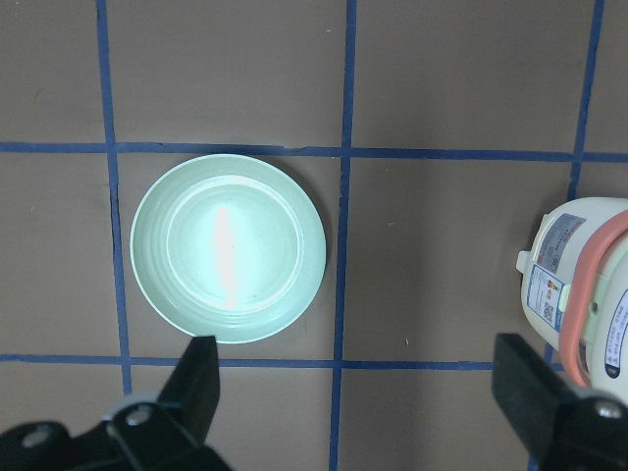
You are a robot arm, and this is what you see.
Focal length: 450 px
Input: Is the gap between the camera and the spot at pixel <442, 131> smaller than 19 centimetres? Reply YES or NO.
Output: NO
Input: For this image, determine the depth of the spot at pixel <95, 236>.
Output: about 48.3 centimetres
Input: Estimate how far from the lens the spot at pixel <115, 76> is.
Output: about 46.0 centimetres
